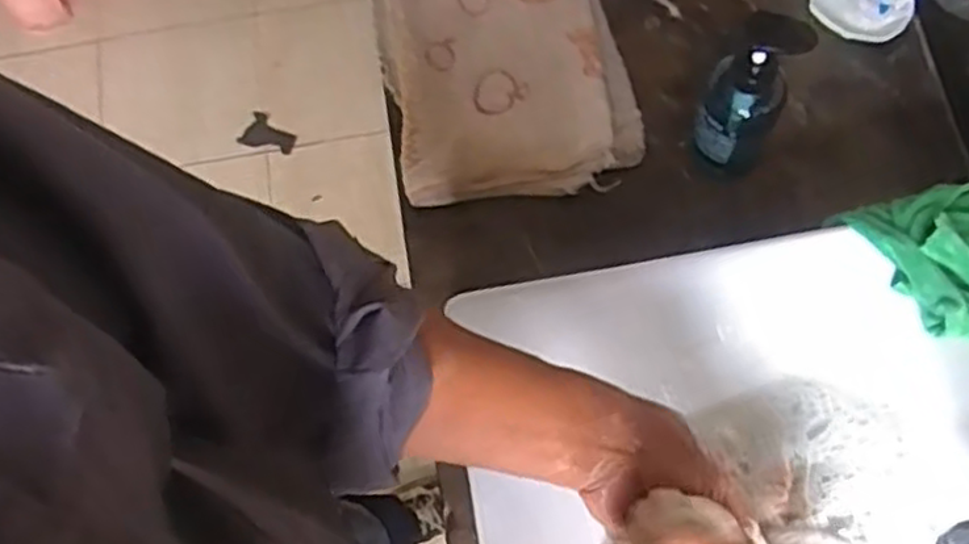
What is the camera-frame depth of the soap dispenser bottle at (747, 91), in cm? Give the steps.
Edge pixels: (788, 15), (711, 167)
True span across the view: about 14.8 cm
Span in the image = sqrt((788 - 711)^2 + (167 - 15)^2) = 170 px
Focal length: about 860 px
Depth = focal length * true span / span in the image = 860 * 14.8 / 170 = 74.9 cm
